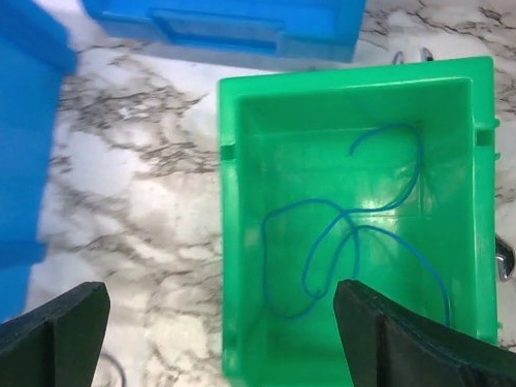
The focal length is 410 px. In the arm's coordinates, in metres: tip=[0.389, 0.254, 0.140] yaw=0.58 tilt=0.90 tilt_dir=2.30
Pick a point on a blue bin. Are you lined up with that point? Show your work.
Blue bin: pixel (283, 22)
Spot straight below the gripper: (240, 279)
Gap right in the image: about 0.021 m
Gap up in the image: about 0.131 m
Image right, in the arm's axes = (cos(yaw), sin(yaw)) = (cos(0.58), sin(0.58)) = (0.836, 0.548)
Image up, in the arm's axes = (-sin(yaw), cos(yaw)) = (-0.548, 0.836)
Move = gap right * image right + gap up * image up = 0.021 * (0.836, 0.548) + 0.131 * (-0.548, 0.836) = (-0.054, 0.121) m
New position = tip + move = (0.389, 0.254) + (-0.054, 0.121) = (0.335, 0.375) m
Distance to move = sqrt((-0.054)^2 + 0.121^2) = 0.133 m
Lined up (within 0.02 m)? 0.133 >= 0.02, so no
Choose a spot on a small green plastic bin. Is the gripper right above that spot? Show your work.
Small green plastic bin: pixel (290, 126)
Spot straight below the gripper: (240, 279)
Gap right in the image: about 0.022 m
Gap up in the image: about 0.087 m
Image right, in the arm's axes = (cos(yaw), sin(yaw)) = (cos(0.58), sin(0.58)) = (0.836, 0.548)
Image up, in the arm's axes = (-sin(yaw), cos(yaw)) = (-0.548, 0.836)
Move = gap right * image right + gap up * image up = 0.022 * (0.836, 0.548) + 0.087 * (-0.548, 0.836) = (-0.029, 0.085) m
New position = tip + move = (0.389, 0.254) + (-0.029, 0.085) = (0.360, 0.339) m
Distance to move = sqrt((-0.029)^2 + 0.085^2) = 0.090 m
Lined up (within 0.02 m)? 0.090 >= 0.02, so no
